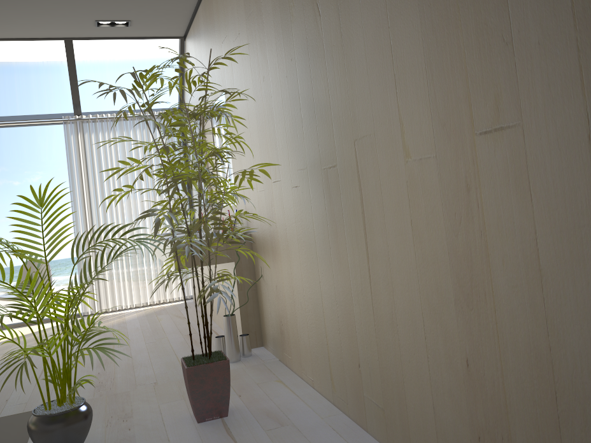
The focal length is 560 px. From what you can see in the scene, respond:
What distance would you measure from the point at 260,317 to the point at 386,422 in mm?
1817

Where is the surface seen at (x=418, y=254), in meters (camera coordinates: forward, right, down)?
(1.79, 0.39, 0.10)

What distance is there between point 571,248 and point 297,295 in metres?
1.96

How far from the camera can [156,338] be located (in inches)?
179

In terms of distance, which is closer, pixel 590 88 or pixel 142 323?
pixel 590 88

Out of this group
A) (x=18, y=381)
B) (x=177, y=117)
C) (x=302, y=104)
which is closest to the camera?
(x=177, y=117)

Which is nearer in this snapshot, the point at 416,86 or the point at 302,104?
the point at 416,86

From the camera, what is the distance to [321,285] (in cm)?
266

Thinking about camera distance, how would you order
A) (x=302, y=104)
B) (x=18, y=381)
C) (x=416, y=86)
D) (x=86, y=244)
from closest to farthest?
(x=416, y=86) → (x=302, y=104) → (x=18, y=381) → (x=86, y=244)

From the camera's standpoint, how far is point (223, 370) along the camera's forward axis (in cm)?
266

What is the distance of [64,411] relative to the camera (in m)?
2.38

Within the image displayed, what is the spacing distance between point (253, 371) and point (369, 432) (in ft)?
3.84

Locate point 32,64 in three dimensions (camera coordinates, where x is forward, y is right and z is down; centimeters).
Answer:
(1518, -717, -428)

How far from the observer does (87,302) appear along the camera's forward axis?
19.3 feet

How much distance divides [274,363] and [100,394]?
39.7 inches

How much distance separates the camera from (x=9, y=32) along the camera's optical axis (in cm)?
500

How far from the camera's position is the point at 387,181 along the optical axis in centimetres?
192

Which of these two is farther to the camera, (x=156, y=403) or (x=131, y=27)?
(x=131, y=27)

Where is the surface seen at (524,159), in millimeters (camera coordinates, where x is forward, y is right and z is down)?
(1279, 524, -142)

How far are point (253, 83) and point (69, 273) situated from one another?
538 inches

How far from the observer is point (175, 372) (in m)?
3.53

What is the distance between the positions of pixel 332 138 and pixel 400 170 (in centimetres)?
57

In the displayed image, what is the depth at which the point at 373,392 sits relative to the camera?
7.37 ft
